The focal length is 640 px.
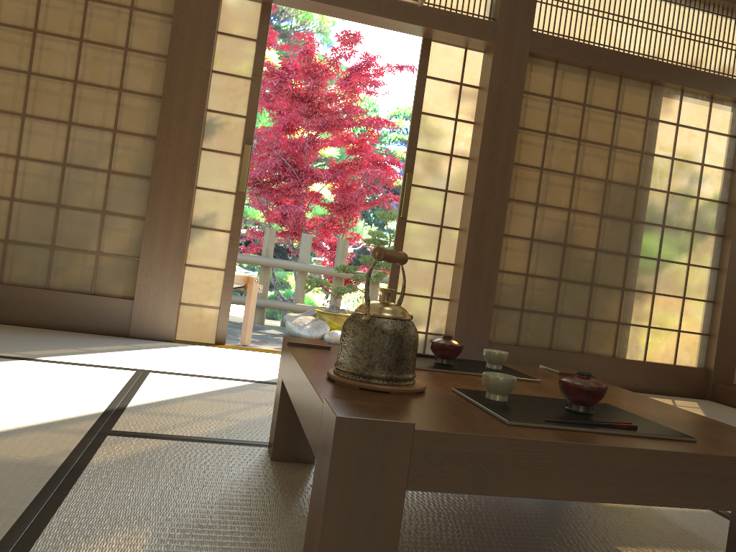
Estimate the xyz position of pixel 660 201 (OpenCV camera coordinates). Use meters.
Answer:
(2.14, -0.55, 4.67)

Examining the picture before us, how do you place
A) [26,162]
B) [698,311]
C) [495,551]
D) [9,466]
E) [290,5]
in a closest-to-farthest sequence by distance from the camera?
[495,551] < [9,466] < [26,162] < [290,5] < [698,311]

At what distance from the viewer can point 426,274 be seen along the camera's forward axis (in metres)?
4.43

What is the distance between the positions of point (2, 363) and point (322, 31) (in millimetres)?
8932

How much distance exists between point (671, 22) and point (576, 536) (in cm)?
429

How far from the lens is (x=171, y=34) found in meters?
3.82

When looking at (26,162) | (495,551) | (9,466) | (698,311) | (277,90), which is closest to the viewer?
(495,551)

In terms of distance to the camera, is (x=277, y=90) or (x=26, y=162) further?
(x=277, y=90)

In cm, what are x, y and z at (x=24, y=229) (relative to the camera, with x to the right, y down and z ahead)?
(-203, -27, 378)

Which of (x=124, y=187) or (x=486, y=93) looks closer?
(x=124, y=187)

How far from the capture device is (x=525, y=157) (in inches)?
175

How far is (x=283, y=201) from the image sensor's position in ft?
26.6

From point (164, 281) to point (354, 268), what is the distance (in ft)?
8.99

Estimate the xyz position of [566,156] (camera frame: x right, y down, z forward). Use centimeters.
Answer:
(140, -84, 450)

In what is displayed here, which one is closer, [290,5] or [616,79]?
[290,5]

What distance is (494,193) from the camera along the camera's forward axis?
4.29 meters

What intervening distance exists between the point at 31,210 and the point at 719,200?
473 cm

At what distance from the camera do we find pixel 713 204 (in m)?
4.77

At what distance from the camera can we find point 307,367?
1.48 meters

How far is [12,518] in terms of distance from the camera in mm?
1260

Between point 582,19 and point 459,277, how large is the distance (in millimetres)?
2031

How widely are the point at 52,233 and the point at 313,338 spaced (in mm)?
2545

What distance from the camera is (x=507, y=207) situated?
4315 millimetres
